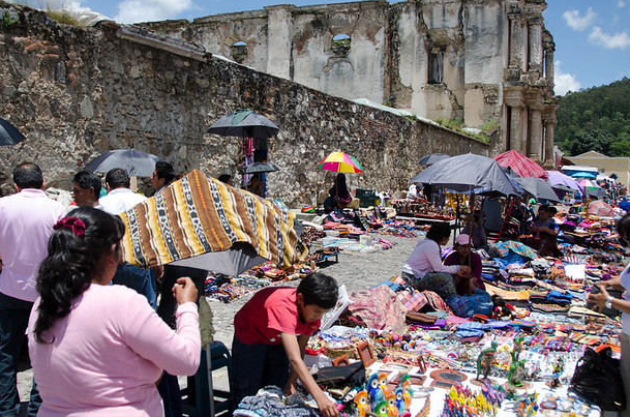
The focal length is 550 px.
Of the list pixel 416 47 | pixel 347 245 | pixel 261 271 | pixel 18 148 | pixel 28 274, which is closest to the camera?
pixel 28 274

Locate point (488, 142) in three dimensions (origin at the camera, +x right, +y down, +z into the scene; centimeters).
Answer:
(956, -366, 3035)

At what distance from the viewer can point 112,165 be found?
7035mm

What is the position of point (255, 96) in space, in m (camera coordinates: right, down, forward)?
(-1.25, -2.32, 11.28)

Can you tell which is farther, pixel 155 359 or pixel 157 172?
pixel 157 172

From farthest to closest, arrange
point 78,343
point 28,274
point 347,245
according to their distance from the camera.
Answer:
point 347,245 → point 28,274 → point 78,343

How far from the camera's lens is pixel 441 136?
24909 millimetres

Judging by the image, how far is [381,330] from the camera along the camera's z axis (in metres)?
5.43

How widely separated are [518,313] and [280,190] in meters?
7.15

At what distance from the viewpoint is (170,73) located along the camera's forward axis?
888 centimetres

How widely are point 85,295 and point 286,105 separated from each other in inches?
437

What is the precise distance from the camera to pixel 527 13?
34005mm

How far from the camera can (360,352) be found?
4.43m

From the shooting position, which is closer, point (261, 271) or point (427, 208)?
point (261, 271)

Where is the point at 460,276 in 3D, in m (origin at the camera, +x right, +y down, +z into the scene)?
(1.76, 0.82, 6.70)

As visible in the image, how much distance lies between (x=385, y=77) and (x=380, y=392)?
89.4ft

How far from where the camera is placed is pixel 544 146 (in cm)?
3959

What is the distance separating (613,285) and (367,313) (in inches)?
92.7

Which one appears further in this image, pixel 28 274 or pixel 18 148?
pixel 18 148

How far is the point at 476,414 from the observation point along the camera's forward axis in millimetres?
3389

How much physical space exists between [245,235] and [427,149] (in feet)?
68.1

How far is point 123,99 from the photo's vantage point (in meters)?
8.03

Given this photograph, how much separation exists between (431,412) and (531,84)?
32.2 meters
